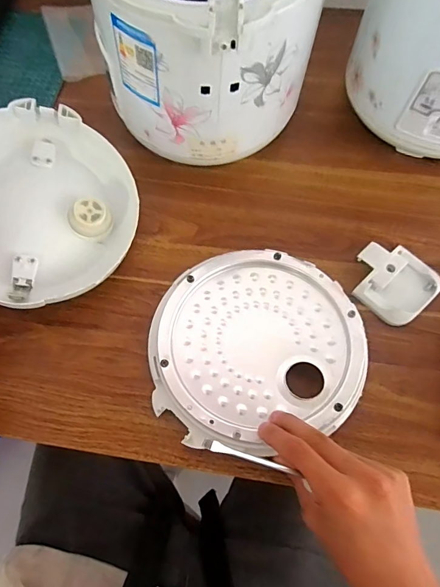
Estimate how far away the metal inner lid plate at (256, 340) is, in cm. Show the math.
Opposite edges: (147, 352), (368, 352)
Physical span ≈ 20.3 cm
Span in the image = 368 - 147 = 221 px
Focal length ≈ 400 px
Distance from the camera = focal length · physical span / span in the image = 400 · 20.3 / 221 = 36.7 cm
